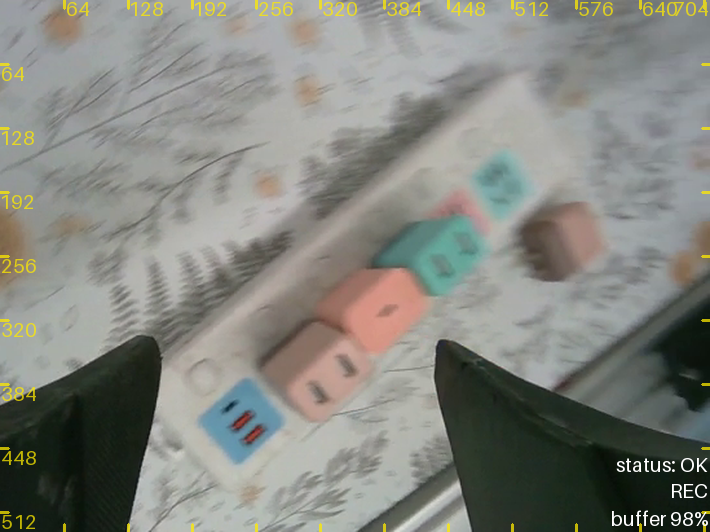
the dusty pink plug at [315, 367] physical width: 4.0 cm
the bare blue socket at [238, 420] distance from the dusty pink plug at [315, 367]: 6.2 cm
